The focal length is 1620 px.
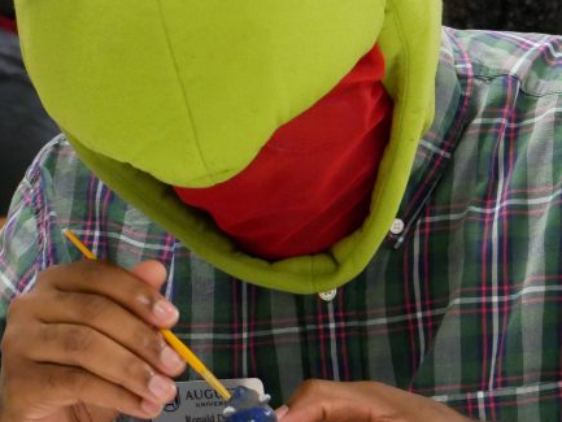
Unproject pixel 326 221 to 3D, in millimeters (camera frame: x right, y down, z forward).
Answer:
(27, 6, 951)

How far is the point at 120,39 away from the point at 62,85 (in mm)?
48

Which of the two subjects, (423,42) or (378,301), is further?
(378,301)

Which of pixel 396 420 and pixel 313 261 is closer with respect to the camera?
pixel 396 420

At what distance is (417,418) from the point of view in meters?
0.76

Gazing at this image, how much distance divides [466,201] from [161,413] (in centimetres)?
25

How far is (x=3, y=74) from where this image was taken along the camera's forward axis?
231cm

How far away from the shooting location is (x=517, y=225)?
104cm

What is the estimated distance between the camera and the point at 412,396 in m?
0.77

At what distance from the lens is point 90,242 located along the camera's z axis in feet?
3.70

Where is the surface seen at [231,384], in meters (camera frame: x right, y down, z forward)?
(-0.03, 0.11, 1.04)

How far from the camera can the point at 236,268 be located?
968mm

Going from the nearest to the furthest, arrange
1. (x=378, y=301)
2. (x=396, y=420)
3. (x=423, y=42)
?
(x=396, y=420), (x=423, y=42), (x=378, y=301)

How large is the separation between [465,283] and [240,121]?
11.4 inches

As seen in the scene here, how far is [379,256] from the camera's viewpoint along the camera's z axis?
1.05 metres

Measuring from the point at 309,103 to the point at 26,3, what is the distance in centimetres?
15

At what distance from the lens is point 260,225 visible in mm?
939

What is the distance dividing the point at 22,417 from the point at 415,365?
0.88 ft

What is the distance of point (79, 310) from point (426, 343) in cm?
28

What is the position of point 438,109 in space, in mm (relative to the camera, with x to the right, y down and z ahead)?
(102, -66, 1047)

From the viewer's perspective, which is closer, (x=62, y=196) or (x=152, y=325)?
(x=152, y=325)

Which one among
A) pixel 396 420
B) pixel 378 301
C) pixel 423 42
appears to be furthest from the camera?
pixel 378 301

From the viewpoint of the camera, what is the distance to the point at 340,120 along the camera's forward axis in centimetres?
87
